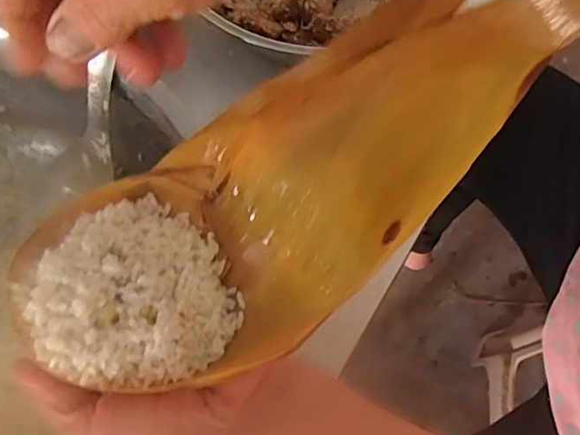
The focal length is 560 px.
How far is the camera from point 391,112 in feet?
0.740

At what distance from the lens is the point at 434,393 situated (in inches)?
33.46

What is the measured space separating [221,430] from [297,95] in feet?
0.449

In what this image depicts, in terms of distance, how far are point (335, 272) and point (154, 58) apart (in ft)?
0.410

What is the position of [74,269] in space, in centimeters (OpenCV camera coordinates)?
(-8.0, 1.9, 22.4)

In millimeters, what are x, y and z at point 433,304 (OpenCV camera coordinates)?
(252, 152, 959)

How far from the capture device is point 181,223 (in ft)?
0.810

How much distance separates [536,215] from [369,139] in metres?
0.308

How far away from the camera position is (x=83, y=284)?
221 mm

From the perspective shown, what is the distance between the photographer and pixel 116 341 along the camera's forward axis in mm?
217

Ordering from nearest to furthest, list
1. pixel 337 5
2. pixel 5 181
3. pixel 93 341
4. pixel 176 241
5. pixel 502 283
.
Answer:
pixel 93 341 → pixel 176 241 → pixel 5 181 → pixel 337 5 → pixel 502 283

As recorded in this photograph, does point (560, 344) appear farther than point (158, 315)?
Yes

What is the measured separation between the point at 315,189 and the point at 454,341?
0.776 m

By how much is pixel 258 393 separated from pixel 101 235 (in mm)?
88

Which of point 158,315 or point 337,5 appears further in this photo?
point 337,5

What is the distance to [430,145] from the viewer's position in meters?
0.222

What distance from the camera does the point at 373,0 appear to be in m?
0.498

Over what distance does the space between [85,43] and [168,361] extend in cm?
12.6

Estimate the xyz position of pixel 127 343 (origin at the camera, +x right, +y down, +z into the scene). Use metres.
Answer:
(-0.059, 0.047, 0.219)

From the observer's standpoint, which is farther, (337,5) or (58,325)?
(337,5)

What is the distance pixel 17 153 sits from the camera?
0.448 metres

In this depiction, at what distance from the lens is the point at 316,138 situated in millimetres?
229

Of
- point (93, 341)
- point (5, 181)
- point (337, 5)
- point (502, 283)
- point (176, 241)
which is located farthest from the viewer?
point (502, 283)
